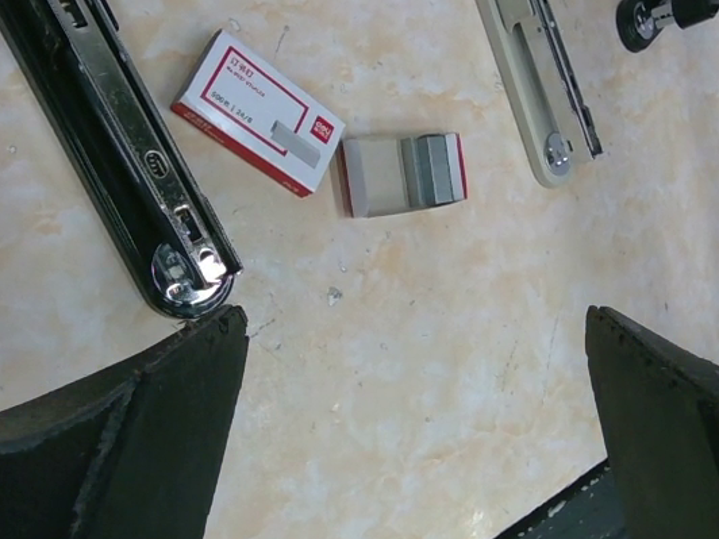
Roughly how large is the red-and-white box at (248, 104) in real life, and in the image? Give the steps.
Actual size ≈ 6.7 cm
Edge pixels: (196, 69), (329, 160)
Size in pixels = √((329 − 196)² + (160 − 69)²) = 161 px
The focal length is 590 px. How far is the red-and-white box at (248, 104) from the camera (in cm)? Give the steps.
Distance from the camera = focal length × actual size / size in pixels = 590 × 6.7 / 161 = 24.6 cm
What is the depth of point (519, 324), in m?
0.364
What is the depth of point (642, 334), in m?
0.119
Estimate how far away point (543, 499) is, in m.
0.372
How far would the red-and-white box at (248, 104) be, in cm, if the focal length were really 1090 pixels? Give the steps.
Distance from the camera = focal length × actual size / size in pixels = 1090 × 6.7 / 161 = 45.4 cm
